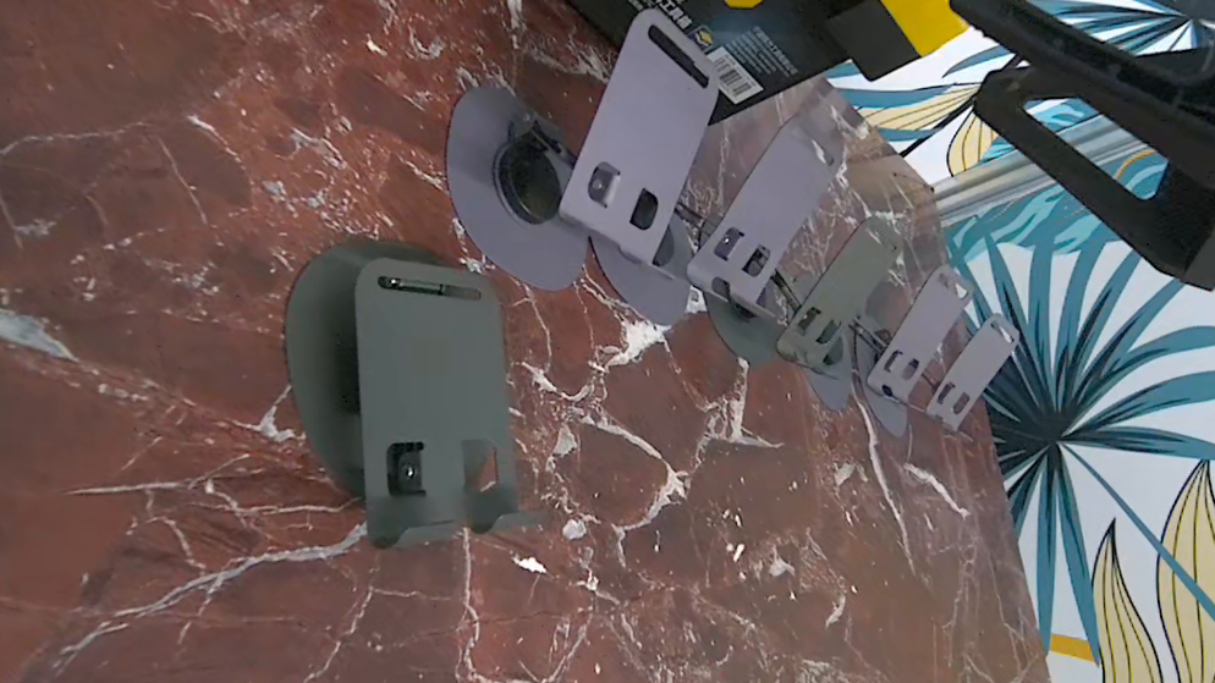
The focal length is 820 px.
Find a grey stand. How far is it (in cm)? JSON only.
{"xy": [391, 331], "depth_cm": 25.4}
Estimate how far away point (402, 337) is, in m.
0.257
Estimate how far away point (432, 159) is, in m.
0.317
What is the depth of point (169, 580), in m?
0.203
